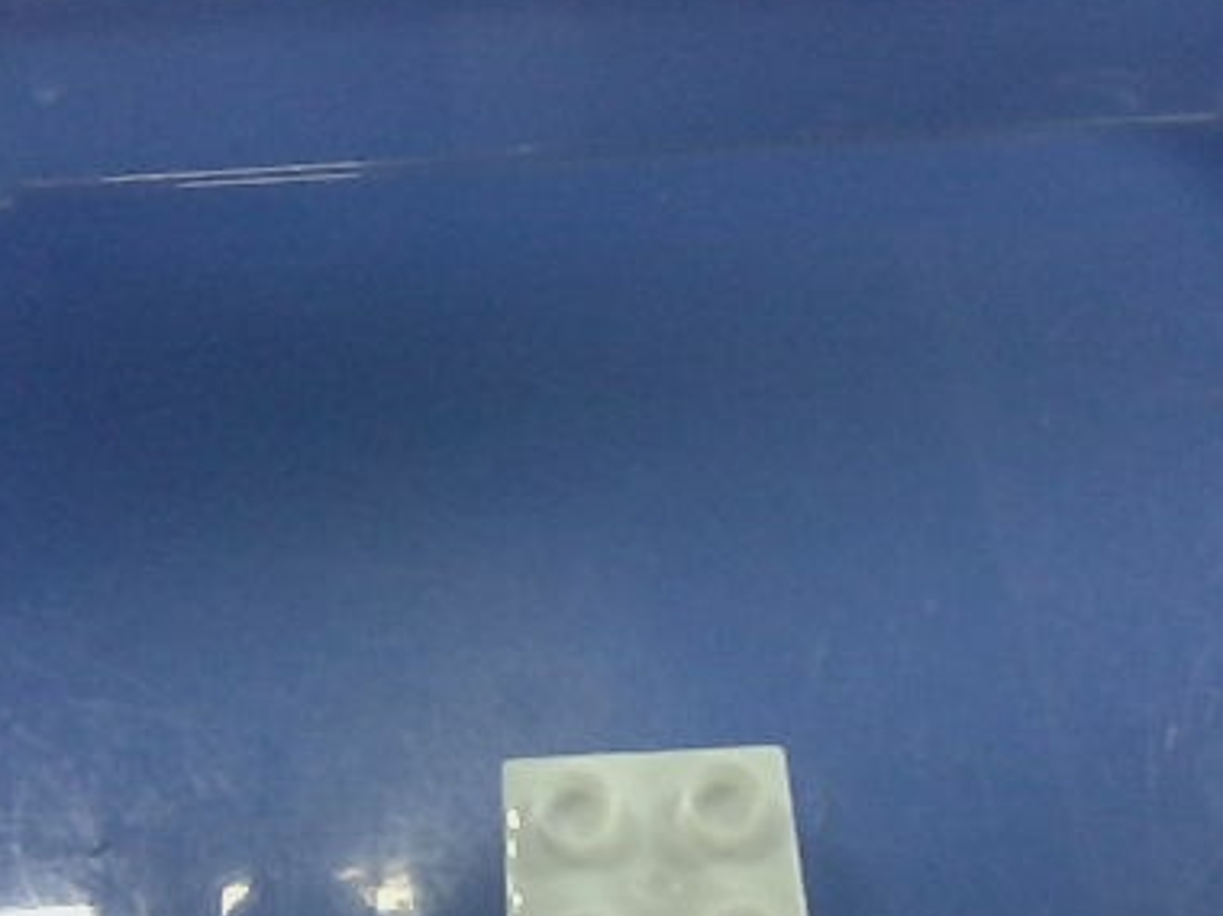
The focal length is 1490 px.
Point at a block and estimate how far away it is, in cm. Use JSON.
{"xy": [653, 866], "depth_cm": 15.9}
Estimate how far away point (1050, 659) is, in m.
0.20
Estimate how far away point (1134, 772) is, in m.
0.19
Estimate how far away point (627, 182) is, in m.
0.24
